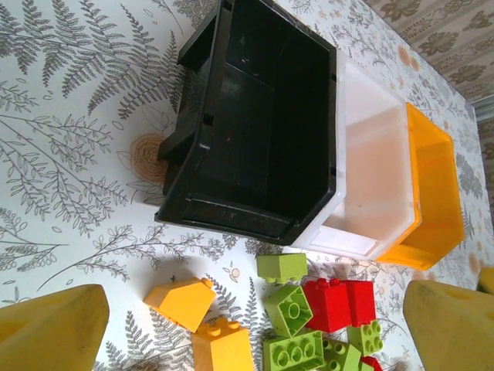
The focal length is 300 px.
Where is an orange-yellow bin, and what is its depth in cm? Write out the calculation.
Location: (440, 231)
Edge pixels: (416, 268), (443, 130)
Size in the image = sqrt((443 - 416)**2 + (268 - 130)**2) = 141 px
Actual size ~ 18.3 cm
Depth = focal length * actual size / size in the image = 300 * 18.3 / 141 = 38.9 cm
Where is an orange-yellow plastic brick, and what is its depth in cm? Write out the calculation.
Location: (220, 344)
Edge pixels: (192, 344), (249, 344)
Size in the image = 249 - 192 = 57 px
Actual size ~ 4.2 cm
Depth = focal length * actual size / size in the image = 300 * 4.2 / 57 = 22.1 cm
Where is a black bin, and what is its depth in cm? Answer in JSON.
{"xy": [249, 152], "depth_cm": 29.2}
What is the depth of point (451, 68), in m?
0.682
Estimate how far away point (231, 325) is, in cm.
22.3
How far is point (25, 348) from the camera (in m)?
0.063
